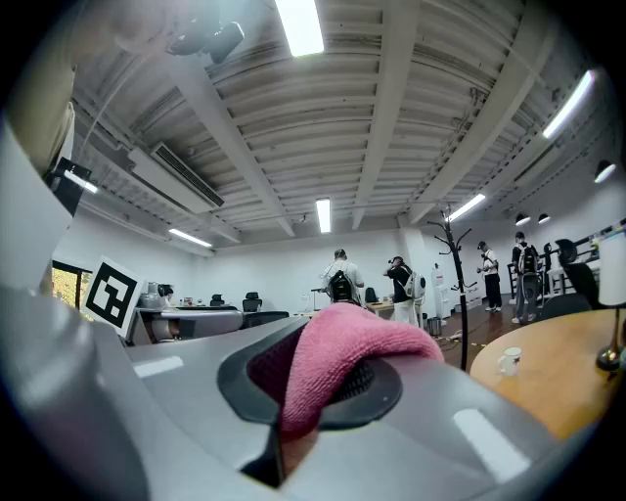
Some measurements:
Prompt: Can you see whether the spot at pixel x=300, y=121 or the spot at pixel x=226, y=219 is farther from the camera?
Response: The spot at pixel x=226, y=219.

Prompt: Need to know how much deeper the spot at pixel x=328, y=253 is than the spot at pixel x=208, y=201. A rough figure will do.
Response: 1.7m.

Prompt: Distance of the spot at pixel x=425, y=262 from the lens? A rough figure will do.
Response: 3.2m.

